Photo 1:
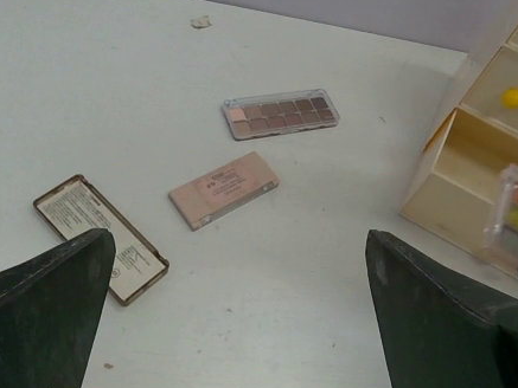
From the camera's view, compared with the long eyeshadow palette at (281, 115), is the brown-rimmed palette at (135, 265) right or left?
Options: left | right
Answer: left
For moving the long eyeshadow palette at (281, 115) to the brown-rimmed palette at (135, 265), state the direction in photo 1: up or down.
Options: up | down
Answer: down
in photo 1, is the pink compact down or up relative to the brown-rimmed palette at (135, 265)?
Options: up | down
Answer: up
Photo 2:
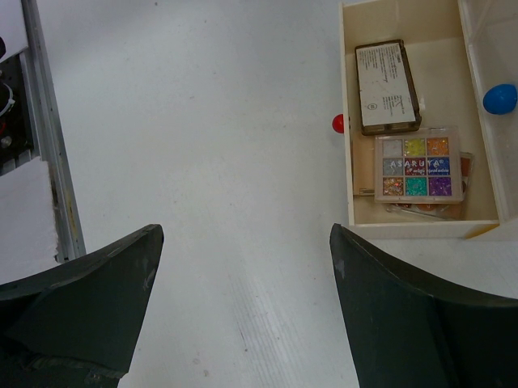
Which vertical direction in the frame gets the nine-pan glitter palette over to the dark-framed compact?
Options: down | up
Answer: up
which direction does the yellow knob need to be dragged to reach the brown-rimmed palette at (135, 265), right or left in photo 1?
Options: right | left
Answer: left
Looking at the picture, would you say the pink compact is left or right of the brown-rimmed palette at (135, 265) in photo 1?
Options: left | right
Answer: right
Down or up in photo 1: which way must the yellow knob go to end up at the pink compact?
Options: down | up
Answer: down
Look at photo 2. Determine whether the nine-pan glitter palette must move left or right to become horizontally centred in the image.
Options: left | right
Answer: left
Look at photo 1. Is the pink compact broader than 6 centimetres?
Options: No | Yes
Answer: No
